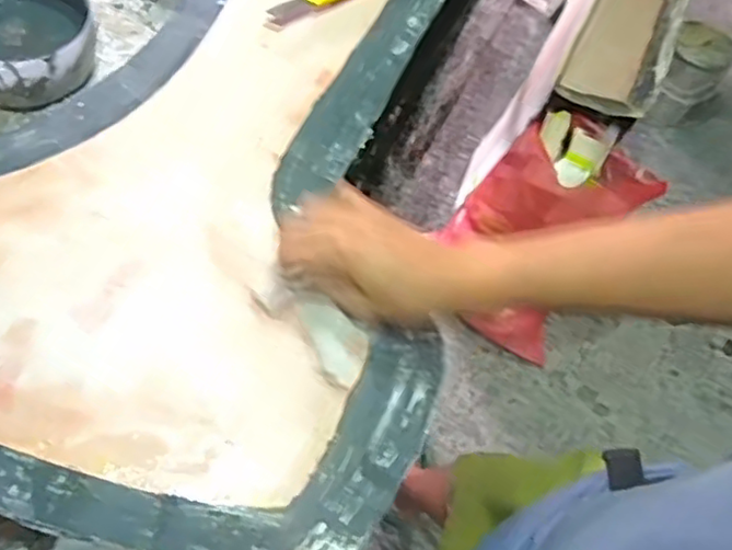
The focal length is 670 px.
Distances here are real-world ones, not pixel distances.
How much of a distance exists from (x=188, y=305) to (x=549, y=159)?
0.894 meters

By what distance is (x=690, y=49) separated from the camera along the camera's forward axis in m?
1.735

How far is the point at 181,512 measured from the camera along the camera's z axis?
0.436 m

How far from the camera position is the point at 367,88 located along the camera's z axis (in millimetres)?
631

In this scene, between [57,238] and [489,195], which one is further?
[489,195]

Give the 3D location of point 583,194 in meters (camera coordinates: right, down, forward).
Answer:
(0.348, -0.136, 1.212)

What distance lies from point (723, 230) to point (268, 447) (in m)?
0.299

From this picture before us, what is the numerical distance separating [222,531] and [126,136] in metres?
0.332

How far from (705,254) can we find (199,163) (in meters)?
0.363

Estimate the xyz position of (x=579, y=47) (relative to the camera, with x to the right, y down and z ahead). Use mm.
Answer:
(395, -440, 1386)

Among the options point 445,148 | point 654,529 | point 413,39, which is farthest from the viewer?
point 445,148

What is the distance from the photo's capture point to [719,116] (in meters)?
1.924

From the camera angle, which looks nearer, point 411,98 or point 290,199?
point 290,199

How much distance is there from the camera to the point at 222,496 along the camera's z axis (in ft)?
1.449

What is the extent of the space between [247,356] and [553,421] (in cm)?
113.8

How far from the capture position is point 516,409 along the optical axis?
1.495 meters

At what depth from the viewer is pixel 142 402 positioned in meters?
0.456

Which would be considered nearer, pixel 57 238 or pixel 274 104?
pixel 57 238

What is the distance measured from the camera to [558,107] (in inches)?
49.89

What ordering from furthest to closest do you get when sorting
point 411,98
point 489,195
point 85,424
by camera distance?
point 489,195 → point 411,98 → point 85,424

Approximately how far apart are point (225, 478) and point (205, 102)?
327 millimetres

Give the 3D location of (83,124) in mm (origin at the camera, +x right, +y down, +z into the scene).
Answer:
(-250, -133, 554)

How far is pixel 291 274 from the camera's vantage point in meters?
0.485
